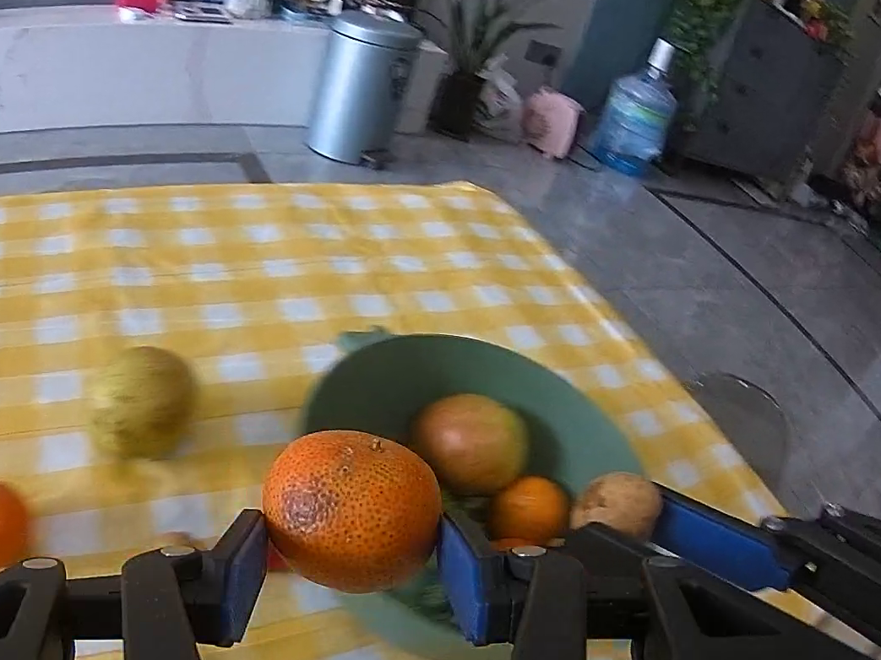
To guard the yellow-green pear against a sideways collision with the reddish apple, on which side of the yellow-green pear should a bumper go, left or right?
right
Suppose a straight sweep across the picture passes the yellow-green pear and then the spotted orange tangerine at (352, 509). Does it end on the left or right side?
right
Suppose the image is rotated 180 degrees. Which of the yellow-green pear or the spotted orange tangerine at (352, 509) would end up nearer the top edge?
the spotted orange tangerine
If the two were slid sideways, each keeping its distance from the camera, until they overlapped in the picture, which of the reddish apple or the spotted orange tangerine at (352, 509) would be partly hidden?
the reddish apple
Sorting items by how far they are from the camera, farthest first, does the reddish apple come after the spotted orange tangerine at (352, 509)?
no
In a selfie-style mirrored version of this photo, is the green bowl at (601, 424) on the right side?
no
